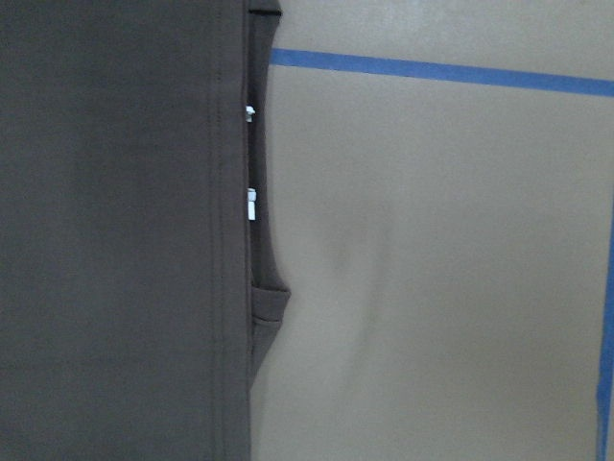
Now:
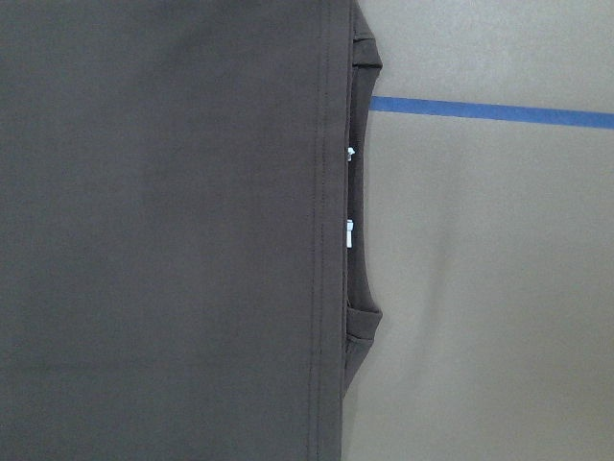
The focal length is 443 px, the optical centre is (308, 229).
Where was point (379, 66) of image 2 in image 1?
[279, 14]
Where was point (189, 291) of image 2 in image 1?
[64, 277]
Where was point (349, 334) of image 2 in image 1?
[255, 317]
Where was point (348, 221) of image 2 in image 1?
[250, 190]
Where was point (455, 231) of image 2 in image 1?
[366, 199]
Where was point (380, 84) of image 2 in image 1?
[281, 35]
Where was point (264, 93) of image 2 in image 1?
[146, 42]
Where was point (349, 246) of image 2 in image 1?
[252, 218]
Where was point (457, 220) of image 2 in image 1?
[368, 186]
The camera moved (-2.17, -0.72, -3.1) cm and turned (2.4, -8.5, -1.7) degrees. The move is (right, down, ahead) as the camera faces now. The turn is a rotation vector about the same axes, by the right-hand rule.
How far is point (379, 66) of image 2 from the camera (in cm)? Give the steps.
In image 1: (279, 14)
Lens distortion: small
Corrected for the turn = (279, 14) rotated by (-2.4, 8.5, 1.7) degrees = (351, 36)
Shift in y = 36 - 66 = -30 px
Pixels from centre = 36 - 229 = -193 px
Depth = (focal length * move down - pixels from centre * move ahead) / shift = (443 * (-0.72) - (-193) * (-3.1)) / (-30) = (-318.96 - 598.3) / (-30) = -917.26 / (-30) = 30.6 cm
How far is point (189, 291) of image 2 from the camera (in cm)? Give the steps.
In image 1: (64, 277)
Lens distortion: small
Corrected for the turn = (64, 277) rotated by (-2.4, 8.5, 1.7) degrees = (141, 286)
Shift in x = 141 - 189 = -48 px
Pixels from centre = 141 - 308 = -167 px
Depth = (focal length * move right - pixels from centre * move ahead) / shift = (443 * (-2.17) - (-167) * (-3.1)) / (-48) = (-961.31 - 517.7) / (-48) = -1479.01 / (-48) = 30.8 cm
